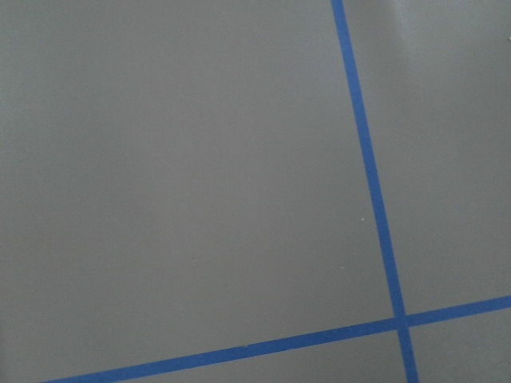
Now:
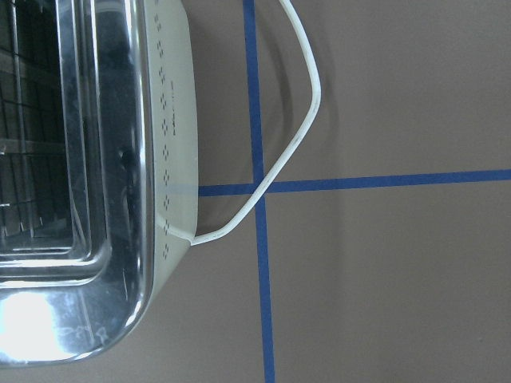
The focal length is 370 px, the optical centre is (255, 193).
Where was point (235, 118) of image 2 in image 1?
out of view
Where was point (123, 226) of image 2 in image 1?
out of view
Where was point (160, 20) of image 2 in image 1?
out of view
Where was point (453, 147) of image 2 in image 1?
[132, 334]
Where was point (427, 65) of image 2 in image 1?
[90, 245]
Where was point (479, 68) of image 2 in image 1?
[151, 242]
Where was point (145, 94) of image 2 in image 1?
out of view
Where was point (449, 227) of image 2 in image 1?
out of view
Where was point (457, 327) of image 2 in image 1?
out of view
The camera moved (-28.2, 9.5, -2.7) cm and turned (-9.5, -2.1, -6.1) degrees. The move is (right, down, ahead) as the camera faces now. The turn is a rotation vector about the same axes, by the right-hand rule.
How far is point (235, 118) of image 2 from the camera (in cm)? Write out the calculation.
In image 1: out of view, so can't triangulate
Estimated depth ≈ 33.6 cm
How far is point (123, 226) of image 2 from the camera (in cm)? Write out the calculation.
In image 1: out of view, so can't triangulate
Estimated depth ≈ 16.3 cm
